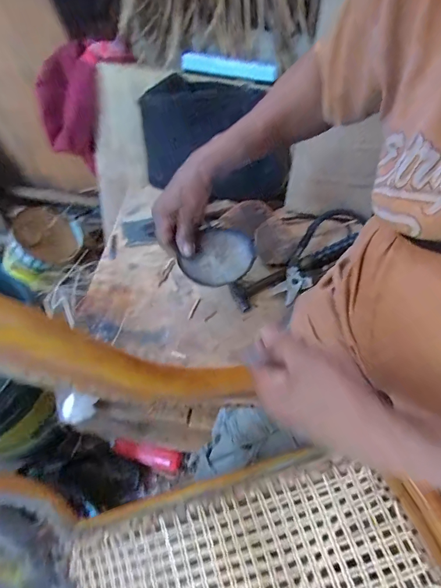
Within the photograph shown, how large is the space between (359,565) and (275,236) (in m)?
0.461

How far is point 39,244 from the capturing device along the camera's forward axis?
883 mm

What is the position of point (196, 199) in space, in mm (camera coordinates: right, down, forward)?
(-31, -119, 448)

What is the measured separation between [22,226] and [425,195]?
86.9 centimetres

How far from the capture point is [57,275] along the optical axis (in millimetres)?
847

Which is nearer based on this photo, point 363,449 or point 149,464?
point 363,449

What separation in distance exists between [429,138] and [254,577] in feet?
1.303

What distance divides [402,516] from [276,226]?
1.495ft

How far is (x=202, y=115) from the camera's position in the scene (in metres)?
0.624

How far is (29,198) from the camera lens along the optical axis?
108.0cm

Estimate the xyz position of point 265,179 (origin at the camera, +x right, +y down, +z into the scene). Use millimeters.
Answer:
(81, -210, 647)

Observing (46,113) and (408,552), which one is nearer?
(408,552)

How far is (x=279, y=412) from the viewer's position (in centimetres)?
26.9

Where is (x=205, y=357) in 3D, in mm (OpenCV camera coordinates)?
(-21, 91, 511)

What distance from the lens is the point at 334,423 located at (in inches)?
10.19

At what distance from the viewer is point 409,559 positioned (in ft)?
1.005

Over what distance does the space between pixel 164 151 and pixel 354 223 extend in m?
0.373

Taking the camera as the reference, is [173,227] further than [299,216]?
No

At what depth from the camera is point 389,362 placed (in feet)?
1.070

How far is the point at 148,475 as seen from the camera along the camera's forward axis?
719mm

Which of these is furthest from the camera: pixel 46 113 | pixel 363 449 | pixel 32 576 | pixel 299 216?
pixel 46 113

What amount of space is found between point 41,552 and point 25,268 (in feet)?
2.122

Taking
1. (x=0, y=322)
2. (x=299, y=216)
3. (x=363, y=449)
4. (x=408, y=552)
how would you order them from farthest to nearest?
1. (x=299, y=216)
2. (x=408, y=552)
3. (x=363, y=449)
4. (x=0, y=322)
